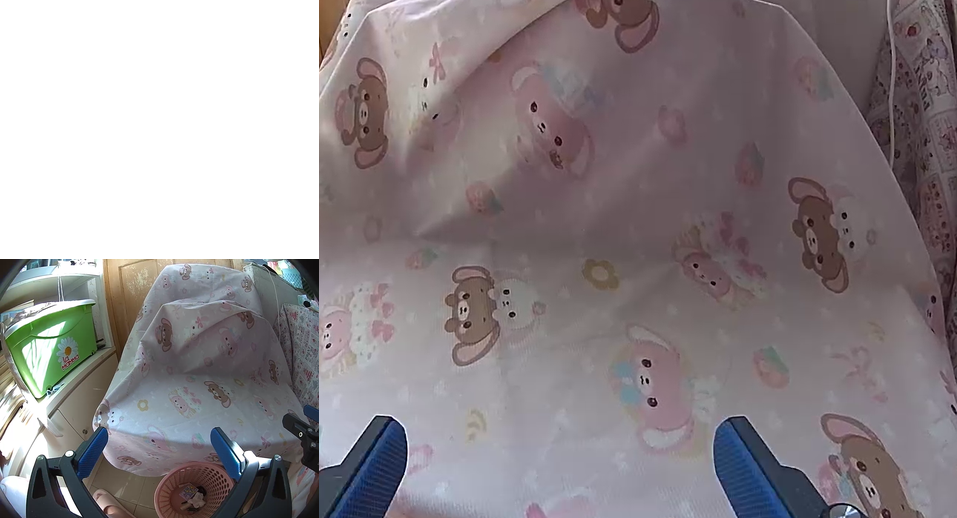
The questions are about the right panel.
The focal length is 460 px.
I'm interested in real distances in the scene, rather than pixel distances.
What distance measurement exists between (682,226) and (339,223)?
0.292 m

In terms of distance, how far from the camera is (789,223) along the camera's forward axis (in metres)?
0.341

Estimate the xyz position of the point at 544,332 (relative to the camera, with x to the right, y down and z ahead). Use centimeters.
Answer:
(-5.7, 4.4, 27.2)

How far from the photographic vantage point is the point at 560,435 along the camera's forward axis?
0.210m

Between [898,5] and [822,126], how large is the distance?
0.237m

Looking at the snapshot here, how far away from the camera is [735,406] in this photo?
0.760 feet

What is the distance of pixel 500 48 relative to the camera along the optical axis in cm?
28.4

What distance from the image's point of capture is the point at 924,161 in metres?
0.377

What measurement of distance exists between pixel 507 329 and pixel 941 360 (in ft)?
0.981

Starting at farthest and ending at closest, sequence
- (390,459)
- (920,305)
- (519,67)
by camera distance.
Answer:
(920,305), (519,67), (390,459)

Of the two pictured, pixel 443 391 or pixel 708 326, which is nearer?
pixel 443 391

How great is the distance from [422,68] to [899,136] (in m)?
0.460

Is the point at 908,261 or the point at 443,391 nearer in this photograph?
the point at 443,391

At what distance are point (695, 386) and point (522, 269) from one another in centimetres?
15.5

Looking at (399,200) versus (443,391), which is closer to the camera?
(443,391)

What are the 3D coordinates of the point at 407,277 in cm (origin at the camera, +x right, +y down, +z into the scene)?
(-17.2, 1.2, 30.9)

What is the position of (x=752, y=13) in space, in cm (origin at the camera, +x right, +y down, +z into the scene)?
(8.2, -16.4, 26.7)

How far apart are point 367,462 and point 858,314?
314 mm

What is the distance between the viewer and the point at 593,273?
327 millimetres

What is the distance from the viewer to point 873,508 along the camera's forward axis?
0.584 ft

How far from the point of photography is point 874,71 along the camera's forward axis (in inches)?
16.72

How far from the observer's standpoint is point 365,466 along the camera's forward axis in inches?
2.98

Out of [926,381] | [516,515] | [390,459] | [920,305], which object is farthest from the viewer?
[920,305]
